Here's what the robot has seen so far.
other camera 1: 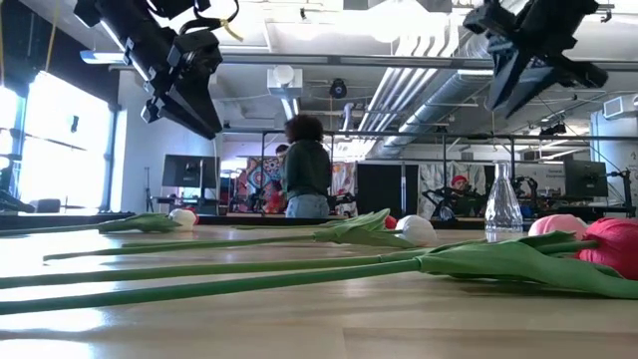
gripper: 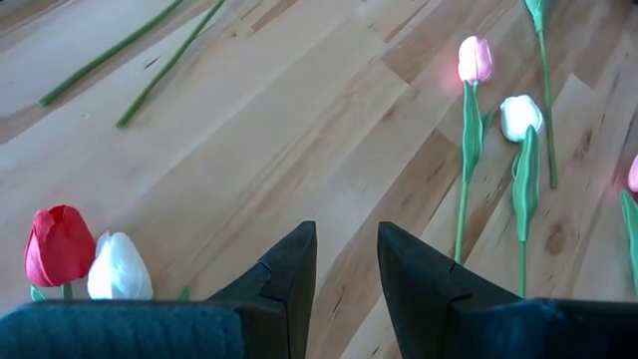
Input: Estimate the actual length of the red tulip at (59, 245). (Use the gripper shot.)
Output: 0.046 metres.
